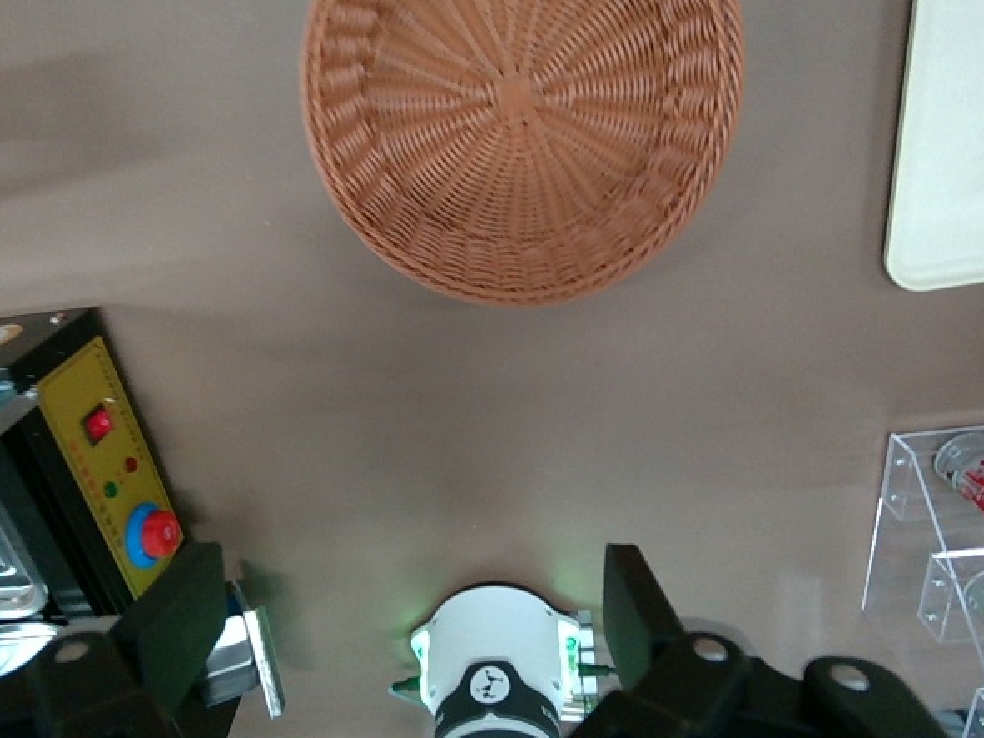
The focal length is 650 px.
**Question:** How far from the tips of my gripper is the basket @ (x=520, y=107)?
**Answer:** 38.9 cm

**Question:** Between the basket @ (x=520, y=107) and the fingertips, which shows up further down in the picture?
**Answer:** the fingertips

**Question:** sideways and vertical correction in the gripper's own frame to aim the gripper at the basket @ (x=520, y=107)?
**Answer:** 5.3 cm right and 17.4 cm up

